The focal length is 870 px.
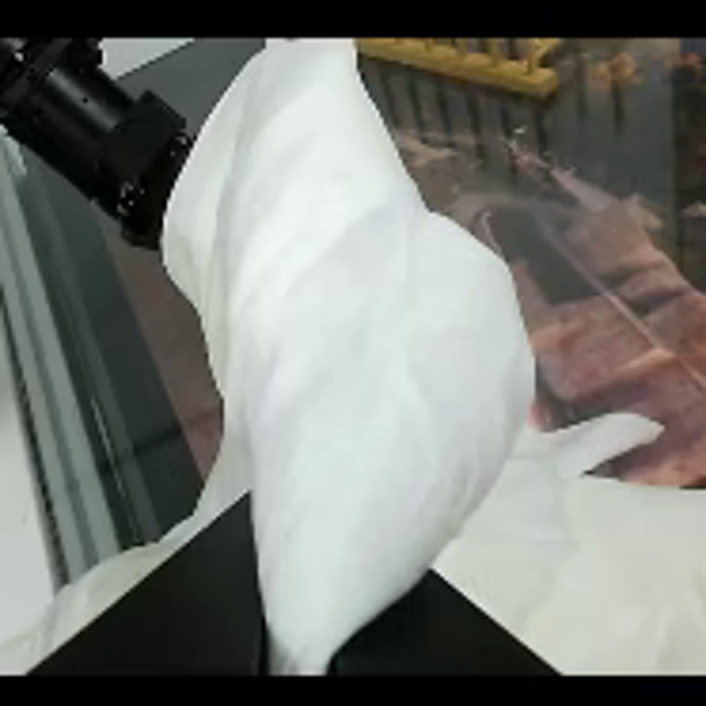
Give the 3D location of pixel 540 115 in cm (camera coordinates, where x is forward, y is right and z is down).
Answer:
(76.8, 15.9, -20.1)

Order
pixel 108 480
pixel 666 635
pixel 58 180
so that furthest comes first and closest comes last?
pixel 58 180, pixel 108 480, pixel 666 635

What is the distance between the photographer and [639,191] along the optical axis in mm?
658

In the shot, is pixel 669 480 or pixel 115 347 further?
pixel 115 347

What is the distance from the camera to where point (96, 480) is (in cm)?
58.2

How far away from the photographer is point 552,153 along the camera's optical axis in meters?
0.723

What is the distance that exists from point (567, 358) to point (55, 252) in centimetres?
50.3

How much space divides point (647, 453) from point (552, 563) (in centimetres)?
8.9

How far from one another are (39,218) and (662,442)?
2.130 ft

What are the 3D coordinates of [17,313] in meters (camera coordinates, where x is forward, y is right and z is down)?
(0.761, -0.299, -0.036)

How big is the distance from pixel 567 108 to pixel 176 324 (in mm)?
378

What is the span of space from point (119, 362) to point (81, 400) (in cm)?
4.3

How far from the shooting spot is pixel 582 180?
68.7 cm

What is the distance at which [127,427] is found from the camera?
0.613m

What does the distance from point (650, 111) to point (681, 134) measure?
0.141 ft

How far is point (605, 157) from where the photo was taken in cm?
70.0

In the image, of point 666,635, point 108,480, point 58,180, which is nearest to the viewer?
point 666,635

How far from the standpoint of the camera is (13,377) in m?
0.692

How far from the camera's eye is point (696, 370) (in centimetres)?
52.2

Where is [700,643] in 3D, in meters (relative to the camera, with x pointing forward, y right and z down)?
(0.403, 0.158, 0.132)

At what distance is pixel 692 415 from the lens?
500 mm

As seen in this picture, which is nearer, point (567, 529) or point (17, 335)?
point (567, 529)
